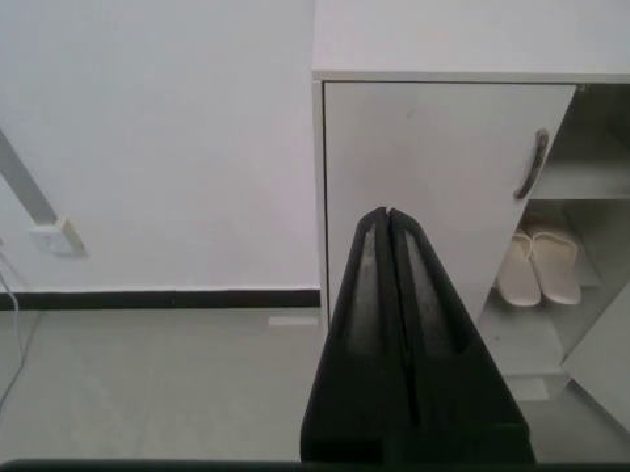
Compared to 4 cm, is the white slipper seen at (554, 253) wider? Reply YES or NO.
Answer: YES.
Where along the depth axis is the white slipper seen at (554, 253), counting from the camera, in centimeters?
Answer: Its depth is about 89.7 cm.
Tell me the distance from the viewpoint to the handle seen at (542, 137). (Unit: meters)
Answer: Roughly 0.507 m.
